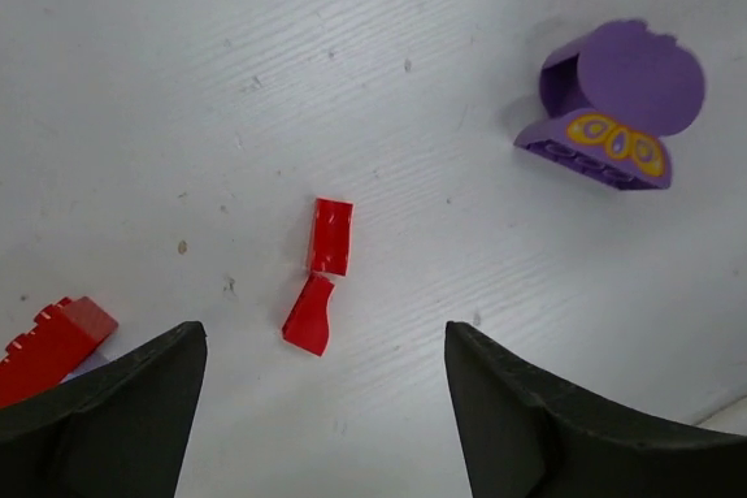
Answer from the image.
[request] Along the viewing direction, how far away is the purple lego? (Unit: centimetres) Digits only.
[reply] 21.3
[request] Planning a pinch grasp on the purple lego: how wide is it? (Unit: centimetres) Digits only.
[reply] 6.7
